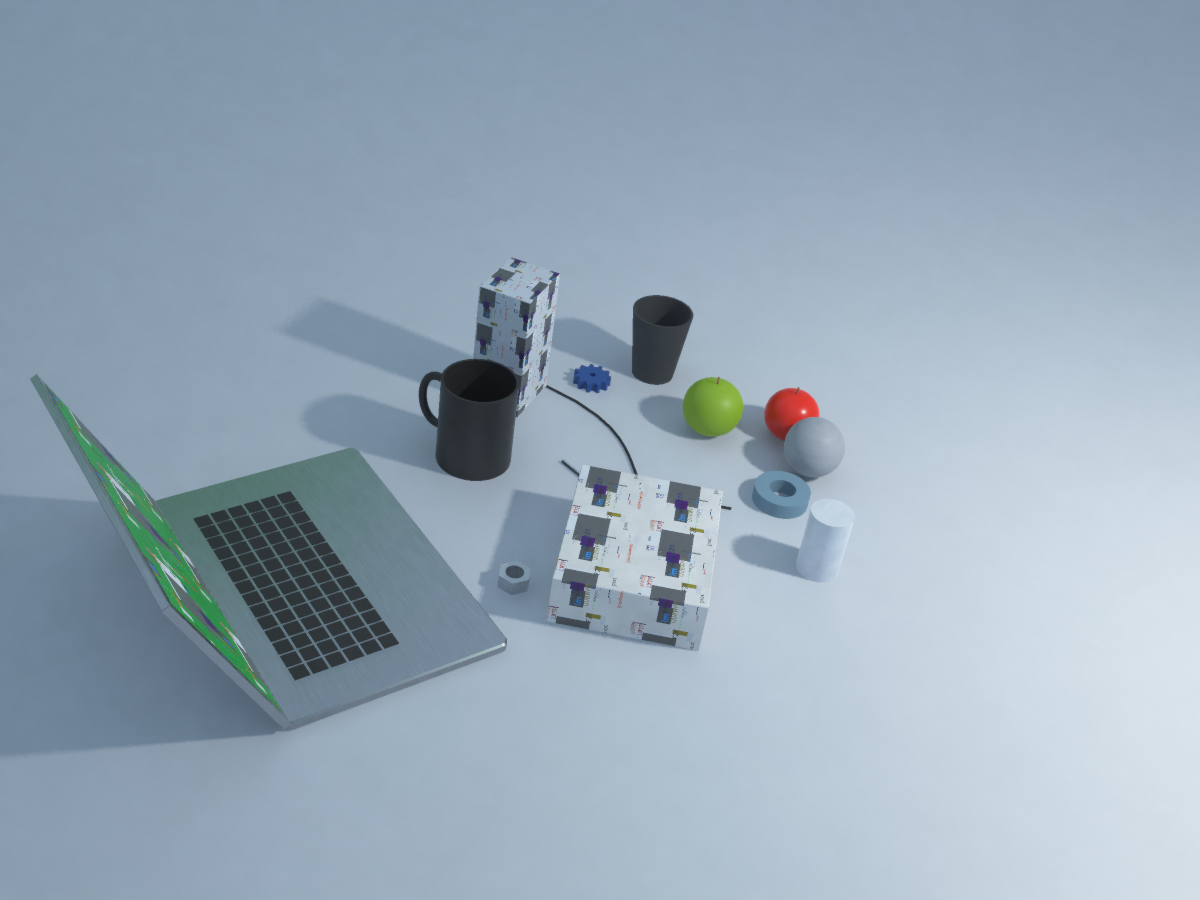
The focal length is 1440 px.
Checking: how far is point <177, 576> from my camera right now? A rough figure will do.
1.3 m.

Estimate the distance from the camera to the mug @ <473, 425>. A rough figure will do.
1.6 m.

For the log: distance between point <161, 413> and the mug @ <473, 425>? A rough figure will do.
0.4 m.

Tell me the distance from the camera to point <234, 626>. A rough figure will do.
1.4 m.

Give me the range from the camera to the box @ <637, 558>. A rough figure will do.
1.5 m.

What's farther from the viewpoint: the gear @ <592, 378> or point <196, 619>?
The gear @ <592, 378>.

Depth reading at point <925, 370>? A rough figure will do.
2.0 m.

